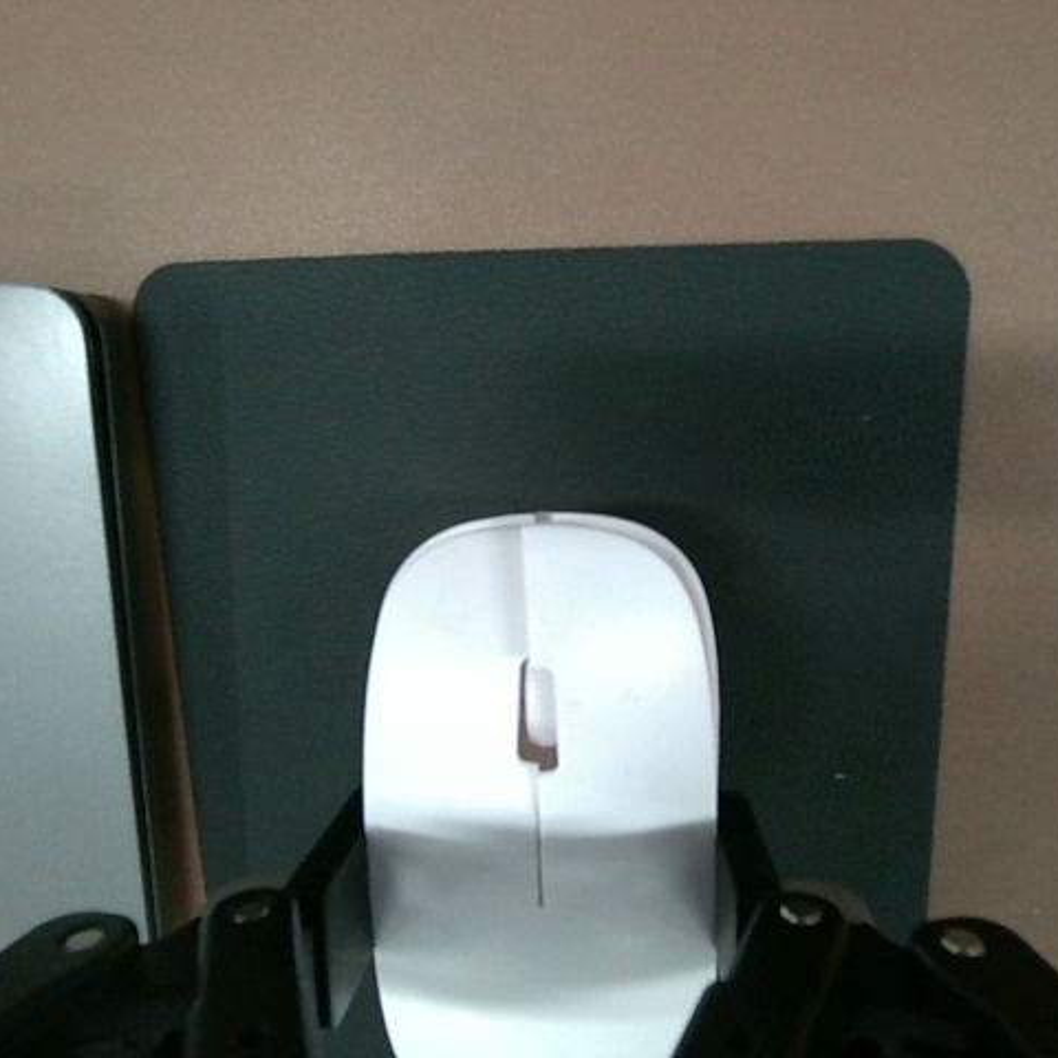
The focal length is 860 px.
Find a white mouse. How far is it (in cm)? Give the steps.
Position in the image: (543, 688)
Endpoints: (364, 785), (717, 785)
Span in the image = 717 - 364 = 353 px
True span ≈ 5.6 cm
Depth = focal length · true span / span in the image = 860 · 5.6 / 353 = 13.6 cm
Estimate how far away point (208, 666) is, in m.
0.184
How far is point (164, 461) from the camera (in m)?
0.175
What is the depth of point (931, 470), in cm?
16.5
